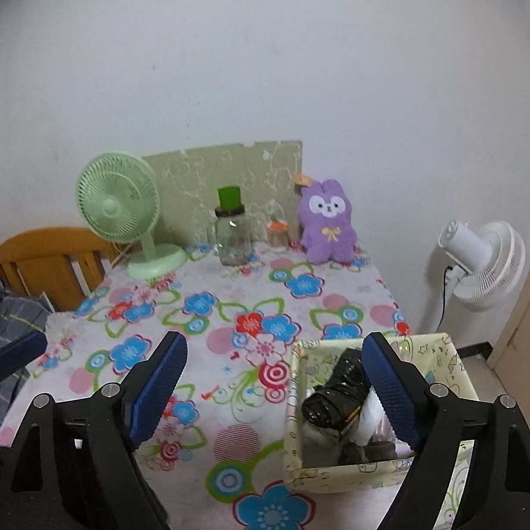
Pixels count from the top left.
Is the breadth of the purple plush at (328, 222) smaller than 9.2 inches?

yes

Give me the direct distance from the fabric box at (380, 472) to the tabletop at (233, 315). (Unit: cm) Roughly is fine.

38 centimetres

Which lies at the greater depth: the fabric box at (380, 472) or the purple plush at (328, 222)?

the purple plush

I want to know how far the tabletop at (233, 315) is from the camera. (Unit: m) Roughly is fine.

0.48 metres

